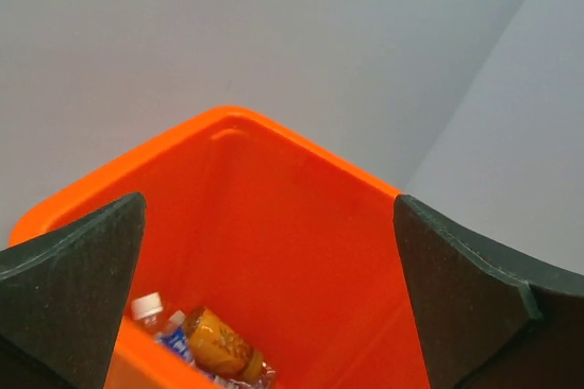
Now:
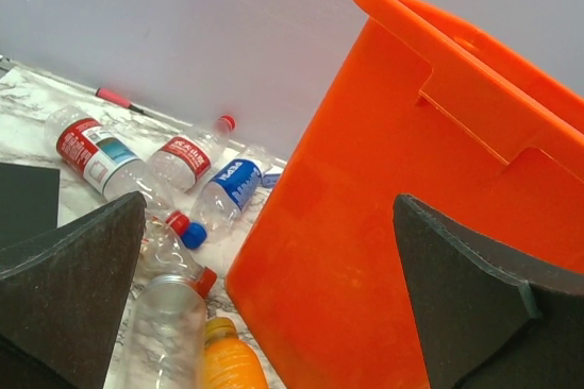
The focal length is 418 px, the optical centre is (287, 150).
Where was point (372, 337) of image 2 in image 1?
out of view
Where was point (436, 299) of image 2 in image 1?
on the gripper
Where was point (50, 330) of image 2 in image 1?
on the gripper
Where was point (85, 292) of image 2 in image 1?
on the gripper
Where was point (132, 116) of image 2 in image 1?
out of view
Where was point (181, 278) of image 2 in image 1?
out of view
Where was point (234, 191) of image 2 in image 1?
hidden
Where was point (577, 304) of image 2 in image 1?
on the gripper
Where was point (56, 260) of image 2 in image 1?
on the gripper
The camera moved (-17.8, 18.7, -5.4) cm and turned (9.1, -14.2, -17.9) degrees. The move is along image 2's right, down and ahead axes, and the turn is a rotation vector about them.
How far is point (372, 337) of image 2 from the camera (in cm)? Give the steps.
Match in image 1: out of view, so can't triangulate
Estimated depth ≈ 36.0 cm
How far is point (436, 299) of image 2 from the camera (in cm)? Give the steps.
Match in image 1: it moves with the camera, so can't triangulate
Estimated depth ≈ 10.8 cm
